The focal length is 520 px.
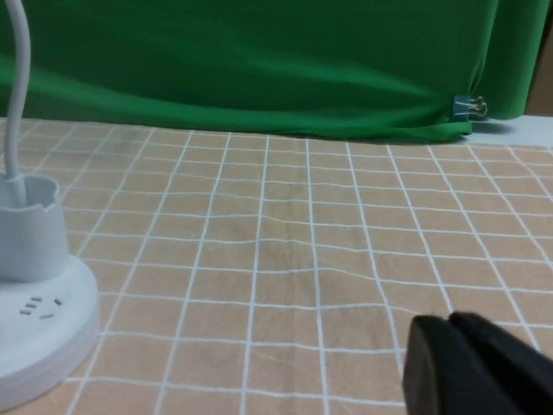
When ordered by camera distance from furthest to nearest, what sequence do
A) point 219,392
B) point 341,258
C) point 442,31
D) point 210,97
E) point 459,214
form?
point 210,97 > point 442,31 > point 459,214 > point 341,258 > point 219,392

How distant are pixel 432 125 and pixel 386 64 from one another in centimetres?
8.9

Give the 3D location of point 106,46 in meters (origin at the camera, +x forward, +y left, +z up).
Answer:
(0.583, 0.190, 0.180)

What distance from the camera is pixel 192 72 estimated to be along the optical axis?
59.3 centimetres

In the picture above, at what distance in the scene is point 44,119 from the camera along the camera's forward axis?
0.635 meters

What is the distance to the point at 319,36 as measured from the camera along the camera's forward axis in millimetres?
562

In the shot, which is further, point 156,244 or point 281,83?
point 281,83

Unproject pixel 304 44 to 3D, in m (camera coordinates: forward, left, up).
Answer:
(0.568, -0.030, 0.176)

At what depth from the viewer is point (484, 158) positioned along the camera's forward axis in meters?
0.578

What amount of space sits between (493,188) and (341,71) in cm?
20.0

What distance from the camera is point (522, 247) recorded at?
0.436 m

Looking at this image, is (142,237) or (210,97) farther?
(210,97)

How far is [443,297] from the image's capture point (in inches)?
14.93

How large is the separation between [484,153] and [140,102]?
396mm

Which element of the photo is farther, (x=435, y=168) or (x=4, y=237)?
(x=435, y=168)

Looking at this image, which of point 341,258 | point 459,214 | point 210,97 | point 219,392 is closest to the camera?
point 219,392

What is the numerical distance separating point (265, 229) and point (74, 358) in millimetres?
193

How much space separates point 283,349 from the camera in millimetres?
331

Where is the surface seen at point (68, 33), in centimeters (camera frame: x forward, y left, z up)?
(57.7, 23.0, 19.3)

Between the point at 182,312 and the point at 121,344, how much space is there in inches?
1.82

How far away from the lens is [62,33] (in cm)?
57.8

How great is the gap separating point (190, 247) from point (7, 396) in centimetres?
17.5

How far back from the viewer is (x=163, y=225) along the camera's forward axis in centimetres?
44.7
